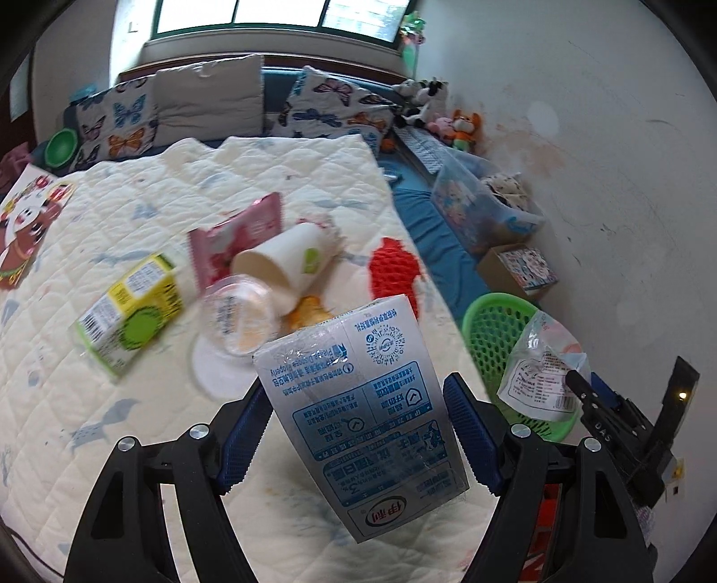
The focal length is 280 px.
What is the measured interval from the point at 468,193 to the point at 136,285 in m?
1.016

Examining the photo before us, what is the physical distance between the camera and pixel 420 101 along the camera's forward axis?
1234 mm

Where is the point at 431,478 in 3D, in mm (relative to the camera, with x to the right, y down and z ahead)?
(33, 78, 104)

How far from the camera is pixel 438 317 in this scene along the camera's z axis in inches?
12.23

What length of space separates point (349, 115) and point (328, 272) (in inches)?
52.02

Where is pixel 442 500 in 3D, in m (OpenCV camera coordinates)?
(0.041, 0.094, 0.104)

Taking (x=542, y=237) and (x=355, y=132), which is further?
(x=355, y=132)

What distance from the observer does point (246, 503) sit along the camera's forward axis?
6.09 inches

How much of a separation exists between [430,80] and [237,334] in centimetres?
189.3

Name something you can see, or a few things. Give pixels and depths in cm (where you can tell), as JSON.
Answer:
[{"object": "pink wrapper", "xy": [238, 238], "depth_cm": 23.3}, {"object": "milk carton", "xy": [359, 404], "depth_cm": 9.9}, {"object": "yellow carton", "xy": [130, 310], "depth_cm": 16.4}, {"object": "bed", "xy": [112, 413]}, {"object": "paper cup", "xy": [287, 265], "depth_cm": 21.3}, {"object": "clear lid", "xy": [238, 314]}]

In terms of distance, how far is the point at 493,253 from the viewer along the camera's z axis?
32.55 inches

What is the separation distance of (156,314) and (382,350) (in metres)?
0.207

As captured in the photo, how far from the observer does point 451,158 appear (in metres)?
0.929

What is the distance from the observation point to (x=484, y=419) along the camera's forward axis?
81 mm

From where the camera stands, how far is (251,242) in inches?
10.04

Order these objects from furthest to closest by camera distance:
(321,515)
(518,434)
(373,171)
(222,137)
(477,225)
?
(222,137)
(477,225)
(373,171)
(321,515)
(518,434)

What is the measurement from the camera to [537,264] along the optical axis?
87.9cm

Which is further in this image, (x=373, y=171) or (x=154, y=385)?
(x=373, y=171)
